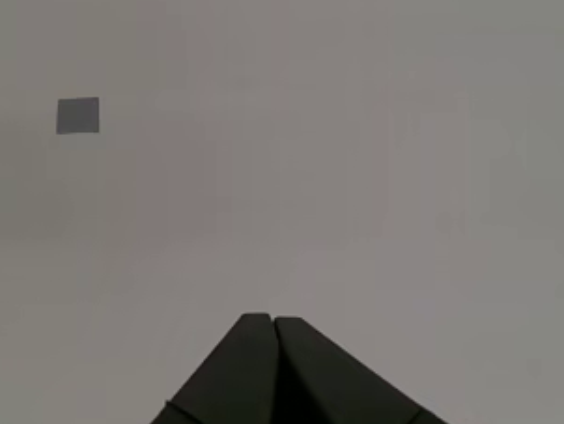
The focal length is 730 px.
Query: So is point [305, 376] further from the camera than 0.04 m, would you say?
Result: Yes
Query: Would you say point [107, 391] sits under 0.2 m away from the camera?
Result: No
Query: i need the depth for point [17, 25]
In meters, please.
Result: Approximately 0.423 m
Query: Estimate the extra distance from the camera to point [169, 8] compared with point [109, 329]. In meters, please.
Result: Approximately 0.078 m
Query: What's the z-distance of point [385, 325] from the camera (meters)?
Result: Approximately 0.363 m
Query: What is the depth value of point [488, 271] (meters)?
Result: Approximately 0.378 m
